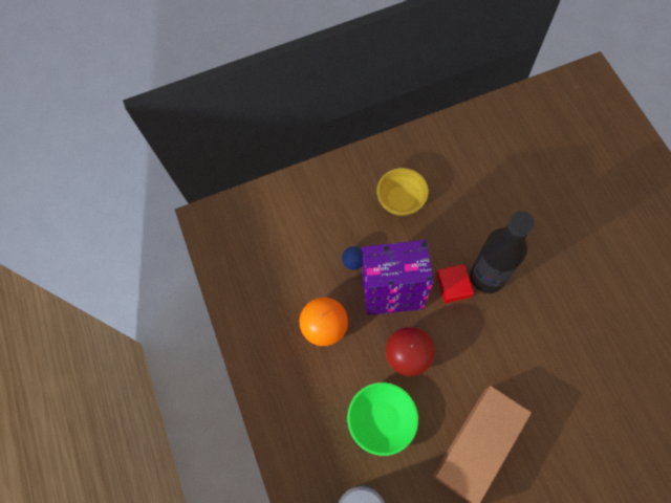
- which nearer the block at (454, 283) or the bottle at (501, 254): The bottle
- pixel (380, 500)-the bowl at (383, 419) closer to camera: Pixel (380, 500)
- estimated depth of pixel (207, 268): 100.9 cm
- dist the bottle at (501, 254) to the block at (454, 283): 14.0 cm
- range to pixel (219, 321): 97.5 cm
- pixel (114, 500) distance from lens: 110.5 cm
